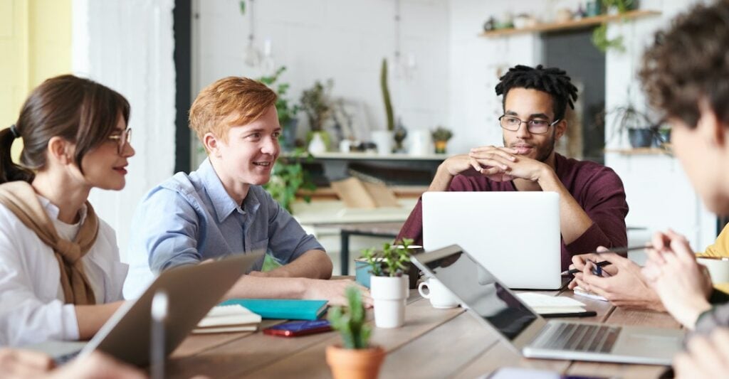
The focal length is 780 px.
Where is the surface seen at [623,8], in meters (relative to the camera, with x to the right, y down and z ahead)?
(1.68, -1.17, 5.07)

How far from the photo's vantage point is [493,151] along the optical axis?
245 centimetres

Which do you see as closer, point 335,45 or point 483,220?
point 483,220

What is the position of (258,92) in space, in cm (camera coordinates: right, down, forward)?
(-29, -27, 218)

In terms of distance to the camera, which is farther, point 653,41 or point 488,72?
point 488,72

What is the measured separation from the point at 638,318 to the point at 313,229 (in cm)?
330

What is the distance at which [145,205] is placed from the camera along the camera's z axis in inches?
81.0

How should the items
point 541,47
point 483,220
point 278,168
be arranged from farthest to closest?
point 541,47 > point 278,168 > point 483,220

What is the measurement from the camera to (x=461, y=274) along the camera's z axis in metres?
1.49

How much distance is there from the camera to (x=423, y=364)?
1.33 metres

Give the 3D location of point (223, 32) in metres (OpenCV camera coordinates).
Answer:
(-0.87, -0.97, 4.84)

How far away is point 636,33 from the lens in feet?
17.0

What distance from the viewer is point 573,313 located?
5.65 feet

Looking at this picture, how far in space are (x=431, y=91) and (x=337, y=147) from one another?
3.44 ft

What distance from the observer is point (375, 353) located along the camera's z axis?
3.67ft

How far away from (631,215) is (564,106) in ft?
9.47

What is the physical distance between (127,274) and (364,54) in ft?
12.9

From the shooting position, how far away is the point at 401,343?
4.87ft

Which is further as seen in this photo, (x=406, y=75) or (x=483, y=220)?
(x=406, y=75)

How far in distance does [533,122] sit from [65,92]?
1.56 meters

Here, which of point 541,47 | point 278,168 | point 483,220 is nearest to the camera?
point 483,220

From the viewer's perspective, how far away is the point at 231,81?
2.17 metres

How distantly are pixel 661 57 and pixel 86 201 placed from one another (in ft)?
3.94
